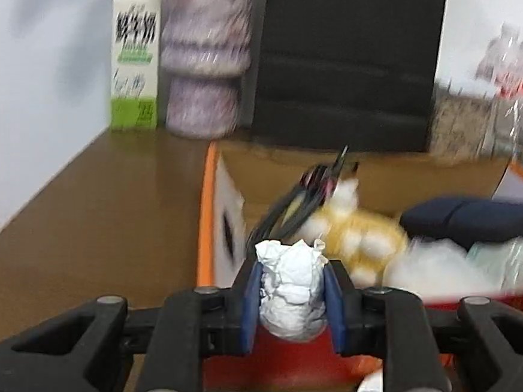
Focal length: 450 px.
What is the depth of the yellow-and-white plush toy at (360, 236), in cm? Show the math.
True size ≈ 6.8 cm
Edges: (323, 205), (390, 261)
Apparent size = √((390 - 323)² + (261 - 205)²) = 87 px
Depth = focal length · true size / apparent size = 450 · 6.8 / 87 = 35.2 cm
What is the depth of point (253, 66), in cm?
69.3
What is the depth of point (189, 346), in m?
0.075
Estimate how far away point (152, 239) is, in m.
0.384
